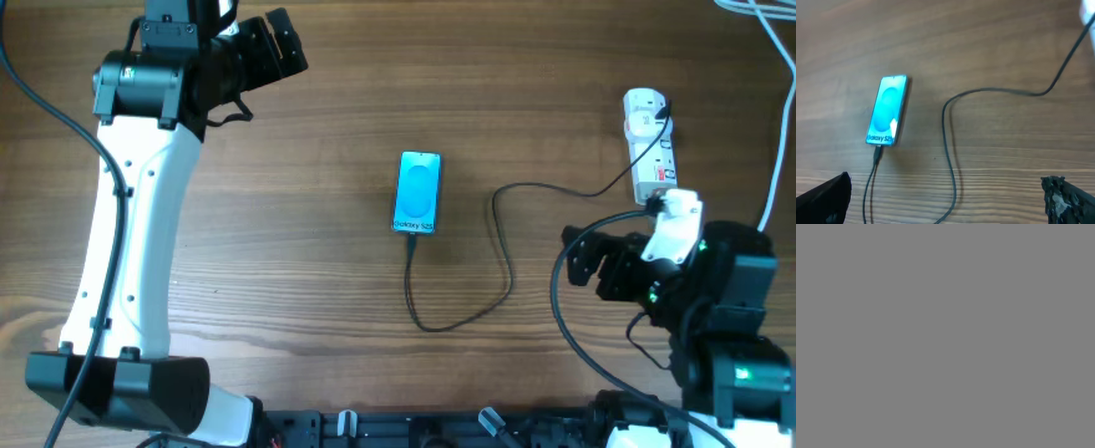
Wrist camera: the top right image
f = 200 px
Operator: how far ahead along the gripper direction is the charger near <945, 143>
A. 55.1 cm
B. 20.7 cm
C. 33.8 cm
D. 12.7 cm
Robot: B
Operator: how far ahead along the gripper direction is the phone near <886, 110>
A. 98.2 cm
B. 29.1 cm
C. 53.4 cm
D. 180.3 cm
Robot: B
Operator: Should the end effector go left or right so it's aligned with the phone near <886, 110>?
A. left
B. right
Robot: A
